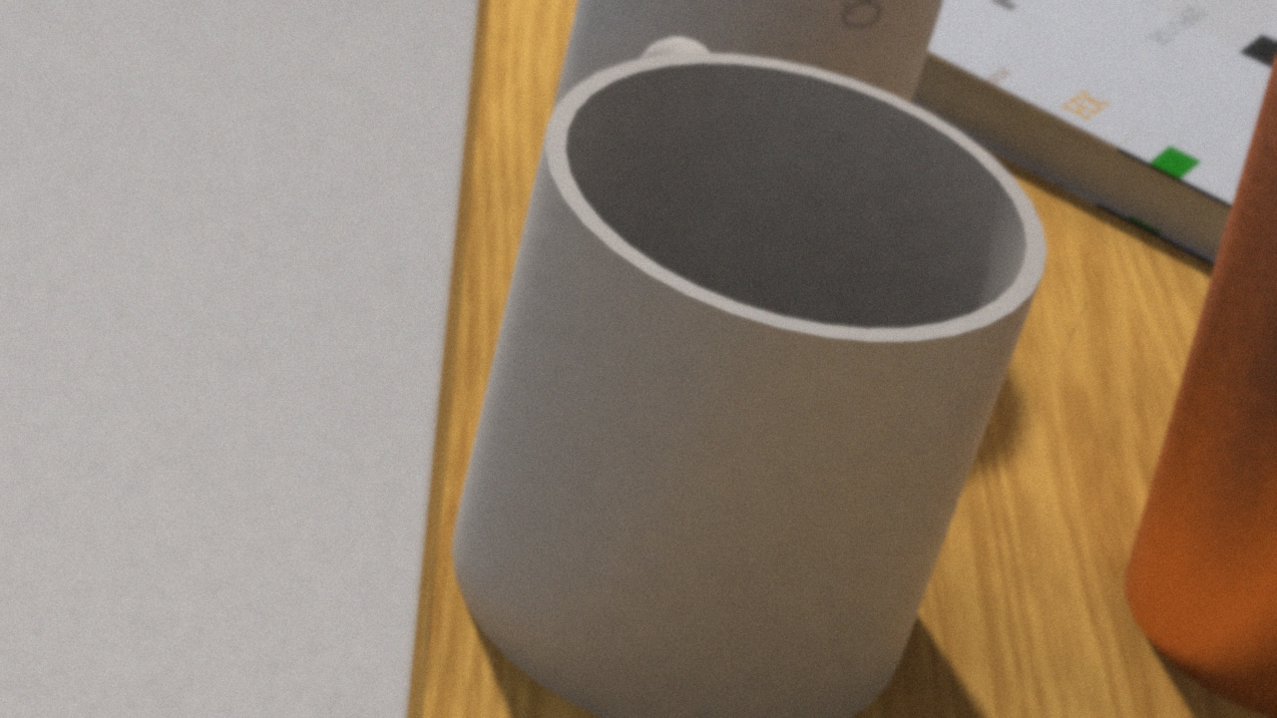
the mug at (717, 427) range from camera: 36.8cm
closer one (pixel (742, 497), pixel (363, 410)): pixel (742, 497)
estimated depth of pixel (225, 18): 226.5cm
depth at pixel (1169, 480): 43.4cm
pixel (589, 283) distance to camera: 37.0cm
shallower of pixel (302, 574) and pixel (605, 161): pixel (605, 161)
